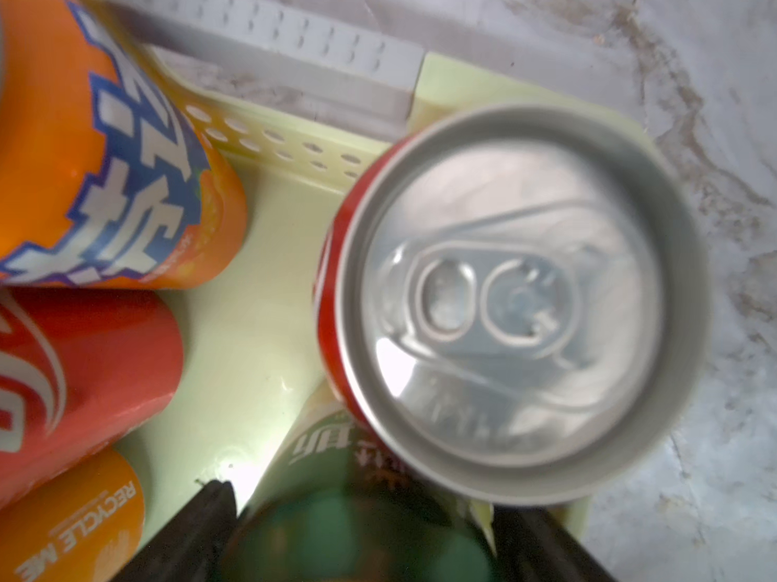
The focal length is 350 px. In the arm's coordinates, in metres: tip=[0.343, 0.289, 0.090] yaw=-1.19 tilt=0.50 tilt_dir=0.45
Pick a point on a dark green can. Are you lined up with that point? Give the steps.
Dark green can: at (358, 549)
Spot straight below the gripper: (372, 417)
Error right in the picture ≈ 0.000 m
Error up in the picture ≈ 0.011 m (measured in the arm's xy plane; from this camera angle, the point appears below the landing spot)
Picture right, in the arm's axes = (cos(yaw), sin(yaw)) = (cos(-1.19), sin(-1.19)) = (0.372, -0.928)
Picture up, in the arm's axes = (-sin(yaw), cos(yaw)) = (0.928, 0.372)
Move = error right × picture right + error up × picture up = 0.000 × (0.372, -0.928) + 0.011 × (0.928, 0.372) = (0.010, 0.004) m
Target = tip + move = (0.343, 0.289) + (0.010, 0.004) = (0.353, 0.293) m
Length of the move = √(0.010² + 0.004²) = 0.011 m
Lined up (within 0.02 m)? 0.011 < 0.02, so yes
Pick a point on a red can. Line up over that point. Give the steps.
Red can: at (511, 300)
Spot straight below the gripper: (372, 417)
Error right in the picture ≈ 0.022 m
Error up in the picture ≈ 0.048 m
Picture right, in the arm's axes = (cos(yaw), sin(yaw)) = (cos(-1.19), sin(-1.19)) = (0.372, -0.928)
Picture up, in the arm's axes = (-sin(yaw), cos(yaw)) = (0.928, 0.372)
Move = error right × picture right + error up × picture up = 0.022 × (0.372, -0.928) + 0.048 × (0.928, 0.372) = (0.053, -0.003) m
Target = tip + move = (0.343, 0.289) + (0.053, -0.003) = (0.396, 0.286) m
Length of the move = √(0.053² + (-0.003)²) = 0.053 m
Lined up before the move (within 0.02 m)? 0.053 ≥ 0.02, so no
